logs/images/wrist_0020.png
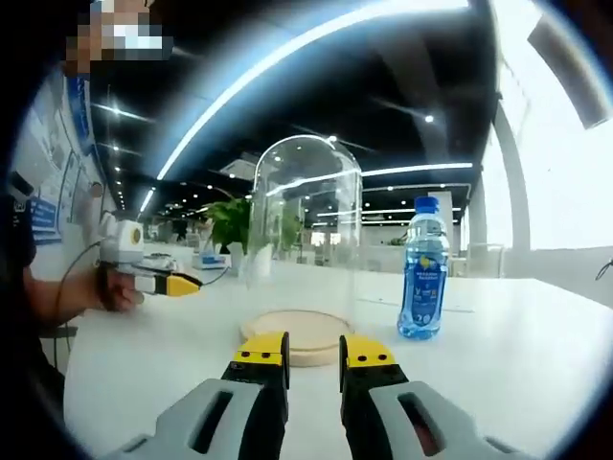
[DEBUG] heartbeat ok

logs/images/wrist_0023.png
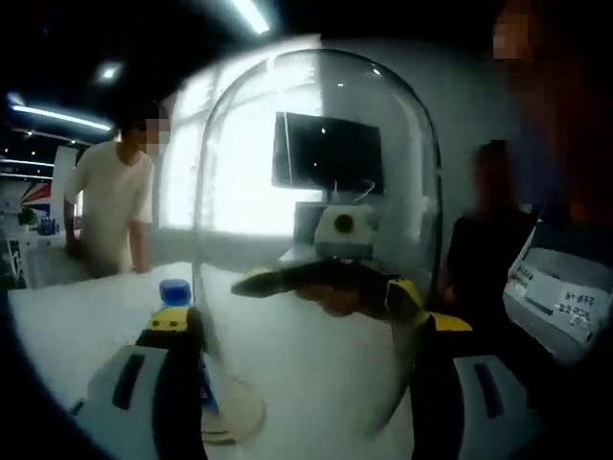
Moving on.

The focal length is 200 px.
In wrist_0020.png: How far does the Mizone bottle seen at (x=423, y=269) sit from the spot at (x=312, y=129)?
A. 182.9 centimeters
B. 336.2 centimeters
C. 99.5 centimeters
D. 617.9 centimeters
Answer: B. 336.2 centimeters
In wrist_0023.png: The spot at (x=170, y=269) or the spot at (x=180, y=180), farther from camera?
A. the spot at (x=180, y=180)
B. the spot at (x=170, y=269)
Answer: A. the spot at (x=180, y=180)
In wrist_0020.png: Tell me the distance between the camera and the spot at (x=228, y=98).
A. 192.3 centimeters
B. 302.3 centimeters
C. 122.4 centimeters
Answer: A. 192.3 centimeters
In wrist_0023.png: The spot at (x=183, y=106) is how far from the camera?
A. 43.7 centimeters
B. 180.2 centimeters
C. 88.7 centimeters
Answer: B. 180.2 centimeters
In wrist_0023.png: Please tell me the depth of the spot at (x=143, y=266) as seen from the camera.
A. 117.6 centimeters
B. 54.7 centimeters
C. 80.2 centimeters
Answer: C. 80.2 centimeters
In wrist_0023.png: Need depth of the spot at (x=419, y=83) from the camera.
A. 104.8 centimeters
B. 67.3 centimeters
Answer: A. 104.8 centimeters
